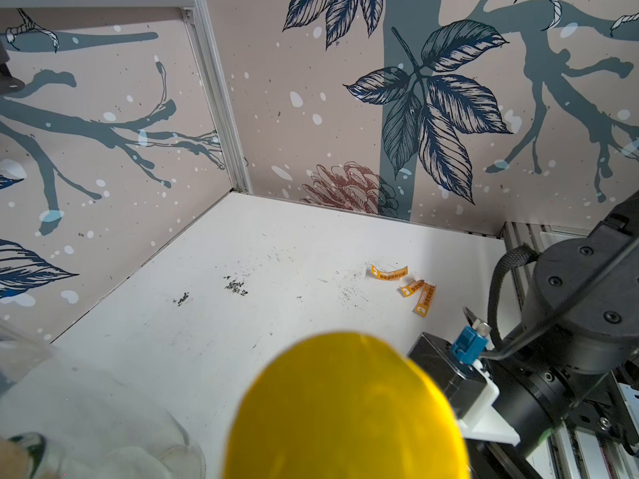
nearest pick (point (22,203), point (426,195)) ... point (22,203)
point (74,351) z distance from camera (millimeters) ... 449
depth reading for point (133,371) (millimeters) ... 416
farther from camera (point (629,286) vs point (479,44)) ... point (479,44)
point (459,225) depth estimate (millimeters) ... 651
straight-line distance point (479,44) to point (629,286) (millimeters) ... 450
